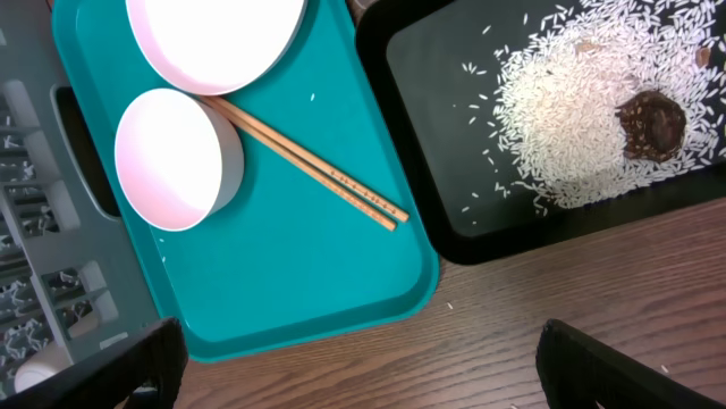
The teal tray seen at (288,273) lies ahead of the gripper tips, along the gripper axis, by 21.0 centimetres.
To be level with the white bowl seen at (179,158), the gripper must still advance 25.6 centimetres.
The side-to-side move that centers the gripper on the white bowl seen at (179,158) is 17.0 centimetres to the left.
For the fingers to line up with the teal tray, the hand should shift 6.7 centimetres to the left.
